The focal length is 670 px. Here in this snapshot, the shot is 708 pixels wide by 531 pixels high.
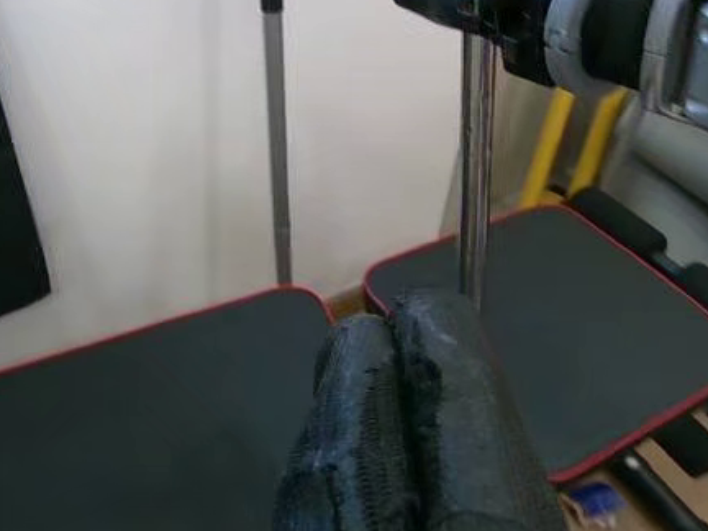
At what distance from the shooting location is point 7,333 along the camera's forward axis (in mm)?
778

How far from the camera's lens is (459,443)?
68 mm

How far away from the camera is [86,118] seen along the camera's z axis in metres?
0.68

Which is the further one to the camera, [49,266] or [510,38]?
[49,266]

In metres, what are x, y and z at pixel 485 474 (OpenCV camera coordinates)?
(0.013, 0.020, 0.065)

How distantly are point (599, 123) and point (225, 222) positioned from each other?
2.467 feet

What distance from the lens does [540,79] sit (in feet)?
0.88

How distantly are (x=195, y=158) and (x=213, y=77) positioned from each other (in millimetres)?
105

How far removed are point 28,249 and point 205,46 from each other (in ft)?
0.94

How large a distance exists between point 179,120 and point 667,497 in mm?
847

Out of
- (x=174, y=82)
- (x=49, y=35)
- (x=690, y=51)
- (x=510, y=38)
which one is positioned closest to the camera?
(x=690, y=51)

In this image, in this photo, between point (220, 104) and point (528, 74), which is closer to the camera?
point (528, 74)

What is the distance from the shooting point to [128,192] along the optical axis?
0.78 meters

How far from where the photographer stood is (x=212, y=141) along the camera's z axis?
0.80 m

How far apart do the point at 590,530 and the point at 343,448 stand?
1040 mm

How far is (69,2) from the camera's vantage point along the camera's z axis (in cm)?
60.1

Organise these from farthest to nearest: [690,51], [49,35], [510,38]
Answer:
[49,35], [510,38], [690,51]

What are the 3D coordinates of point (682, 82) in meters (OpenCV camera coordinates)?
(0.114, -0.063, 0.222)

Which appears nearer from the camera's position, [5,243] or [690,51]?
[690,51]

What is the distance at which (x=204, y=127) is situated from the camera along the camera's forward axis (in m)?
0.79

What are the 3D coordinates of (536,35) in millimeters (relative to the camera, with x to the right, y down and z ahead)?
(72, -90, 252)

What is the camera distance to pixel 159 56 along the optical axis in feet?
2.28
